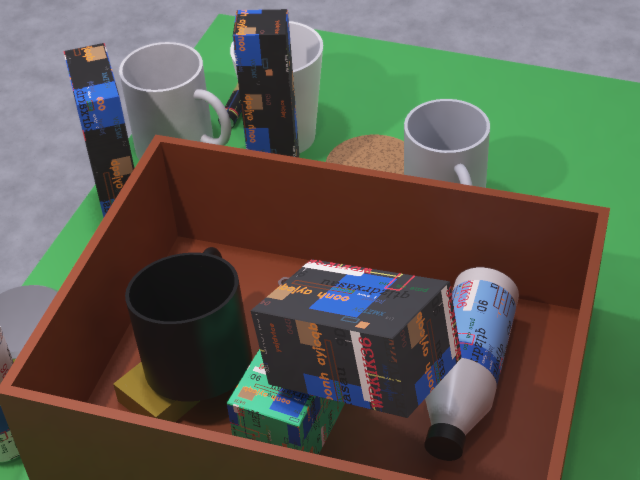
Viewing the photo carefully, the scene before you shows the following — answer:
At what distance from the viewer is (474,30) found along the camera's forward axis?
115.39 inches

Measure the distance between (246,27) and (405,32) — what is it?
6.436ft

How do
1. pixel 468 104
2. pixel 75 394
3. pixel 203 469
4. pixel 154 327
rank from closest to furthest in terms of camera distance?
pixel 203 469 → pixel 154 327 → pixel 75 394 → pixel 468 104

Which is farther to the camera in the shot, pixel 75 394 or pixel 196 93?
pixel 196 93

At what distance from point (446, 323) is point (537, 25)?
223.1 cm

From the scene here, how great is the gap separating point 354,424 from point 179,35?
216.8cm

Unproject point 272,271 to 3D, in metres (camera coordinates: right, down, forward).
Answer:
(-0.044, 0.029, 1.080)

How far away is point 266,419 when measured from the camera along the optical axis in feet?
2.871

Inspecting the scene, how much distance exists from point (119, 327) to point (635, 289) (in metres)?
0.459

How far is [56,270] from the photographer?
109.9cm

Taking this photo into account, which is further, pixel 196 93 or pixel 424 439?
pixel 196 93

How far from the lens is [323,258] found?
3.546 feet

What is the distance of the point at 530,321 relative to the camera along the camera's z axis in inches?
40.22

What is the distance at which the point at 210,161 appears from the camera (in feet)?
3.402

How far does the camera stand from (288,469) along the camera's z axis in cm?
80.0

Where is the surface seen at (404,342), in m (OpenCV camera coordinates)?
(0.057, 0.069, 0.788)

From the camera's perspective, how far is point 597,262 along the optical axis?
90.7 centimetres
